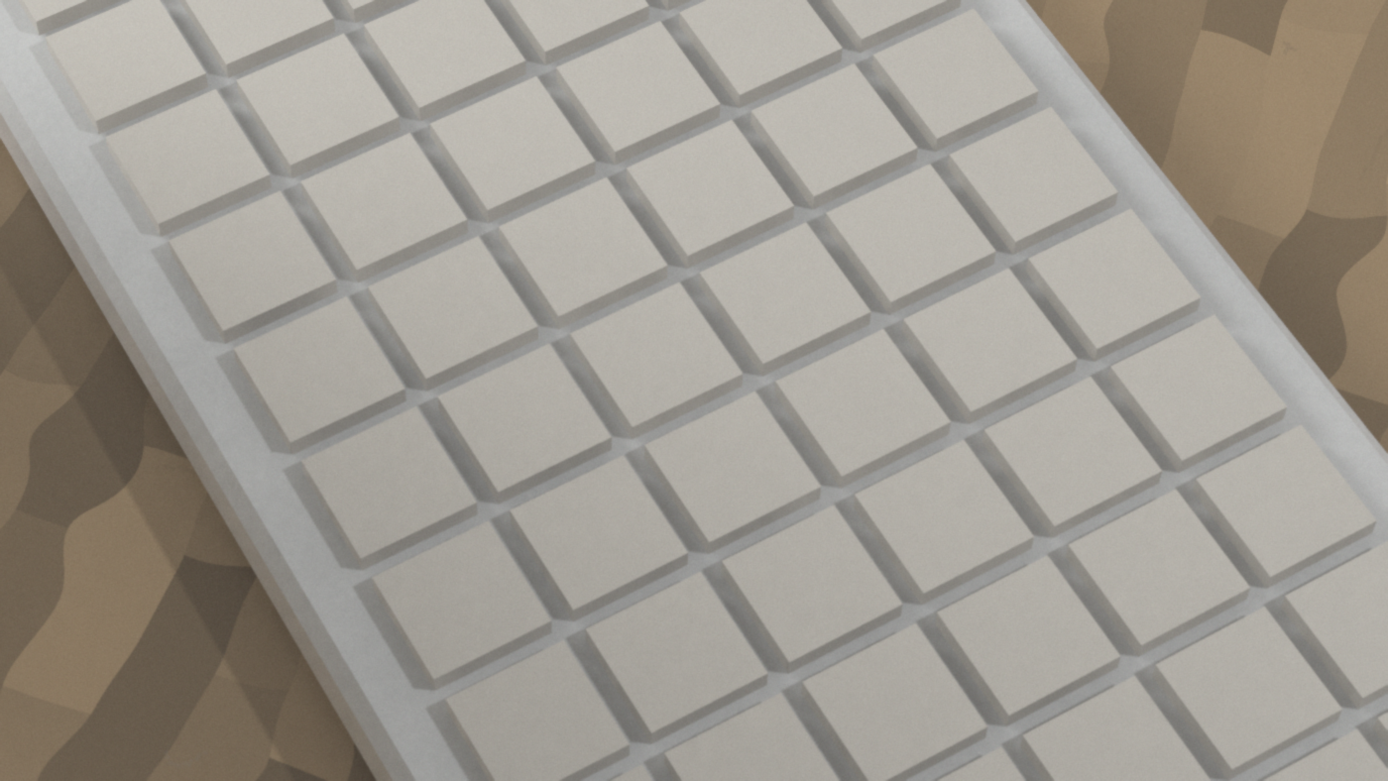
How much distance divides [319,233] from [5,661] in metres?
0.068

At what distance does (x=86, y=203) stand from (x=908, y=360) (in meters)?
0.109

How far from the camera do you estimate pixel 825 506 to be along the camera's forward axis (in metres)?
0.426

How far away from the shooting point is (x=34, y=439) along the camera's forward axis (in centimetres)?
44.6

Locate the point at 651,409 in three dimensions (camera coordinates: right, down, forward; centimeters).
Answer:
(-0.5, 0.2, 43.0)

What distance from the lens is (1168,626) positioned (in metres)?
0.414

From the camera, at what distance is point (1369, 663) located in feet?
1.352

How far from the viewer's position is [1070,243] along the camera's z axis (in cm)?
44.4

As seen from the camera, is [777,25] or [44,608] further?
[777,25]

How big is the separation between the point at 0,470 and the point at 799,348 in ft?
0.342

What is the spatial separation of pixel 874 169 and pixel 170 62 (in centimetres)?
9.5

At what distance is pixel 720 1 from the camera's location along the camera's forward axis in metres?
0.465

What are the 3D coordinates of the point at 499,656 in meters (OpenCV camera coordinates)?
(-0.023, 0.032, 0.414)

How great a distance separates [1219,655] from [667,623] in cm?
6.6

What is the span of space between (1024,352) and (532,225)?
0.066m

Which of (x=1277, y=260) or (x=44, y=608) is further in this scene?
(x=1277, y=260)

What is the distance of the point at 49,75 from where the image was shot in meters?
0.460

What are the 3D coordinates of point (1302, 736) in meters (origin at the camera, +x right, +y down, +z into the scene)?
(0.072, 0.041, 0.409)

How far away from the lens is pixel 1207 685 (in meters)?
0.410

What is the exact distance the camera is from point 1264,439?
0.432 metres
